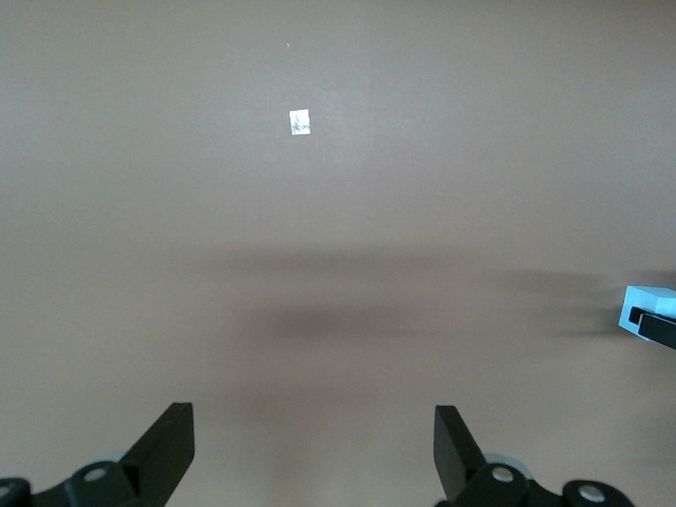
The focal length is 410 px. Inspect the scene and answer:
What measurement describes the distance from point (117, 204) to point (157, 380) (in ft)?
0.861

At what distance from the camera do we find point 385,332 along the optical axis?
1.944 ft

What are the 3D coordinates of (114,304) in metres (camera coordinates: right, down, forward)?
(-0.322, 0.066, 0.577)

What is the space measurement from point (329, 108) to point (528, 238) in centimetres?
32.3

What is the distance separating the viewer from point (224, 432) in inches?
24.65

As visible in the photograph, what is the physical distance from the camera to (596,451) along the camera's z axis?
0.645m

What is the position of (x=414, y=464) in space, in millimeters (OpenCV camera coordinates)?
(116, 326, 644)

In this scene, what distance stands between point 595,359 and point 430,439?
0.276 meters

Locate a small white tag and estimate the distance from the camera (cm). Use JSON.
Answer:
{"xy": [301, 123], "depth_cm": 52.5}

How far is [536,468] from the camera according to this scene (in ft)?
2.131

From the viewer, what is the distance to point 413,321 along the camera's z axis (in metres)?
0.589

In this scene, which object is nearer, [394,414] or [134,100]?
[134,100]

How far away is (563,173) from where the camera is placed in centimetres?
54.4

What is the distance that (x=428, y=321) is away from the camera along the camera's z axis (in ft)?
1.934

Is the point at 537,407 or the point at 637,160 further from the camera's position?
the point at 537,407

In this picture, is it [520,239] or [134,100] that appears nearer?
[134,100]

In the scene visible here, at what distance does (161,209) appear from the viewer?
0.548 m

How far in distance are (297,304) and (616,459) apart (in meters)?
0.568
